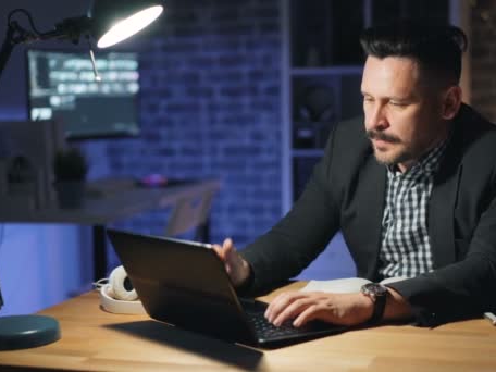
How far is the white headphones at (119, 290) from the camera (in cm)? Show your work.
Opposite edges: (117, 266), (140, 314)
Actual size ≈ 10.9 cm
Size in pixels = √((140 − 117)² + (314 − 266)²) = 53 px
Focal length ≈ 810 px
Distance = focal length × actual size ÷ size in pixels = 810 × 10.9 ÷ 53 = 166.6 cm
